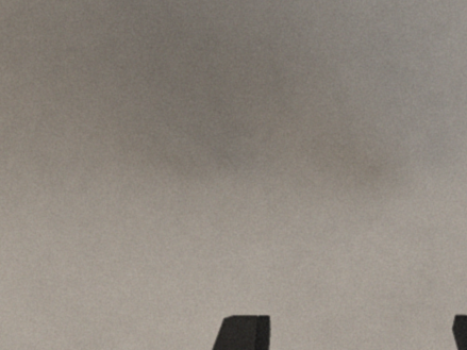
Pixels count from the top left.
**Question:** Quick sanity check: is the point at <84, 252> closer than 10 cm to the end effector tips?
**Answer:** yep

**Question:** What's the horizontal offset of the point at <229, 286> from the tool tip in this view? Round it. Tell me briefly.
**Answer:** My estimate is 3 cm to the left.

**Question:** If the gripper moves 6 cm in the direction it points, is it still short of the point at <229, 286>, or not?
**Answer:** nope

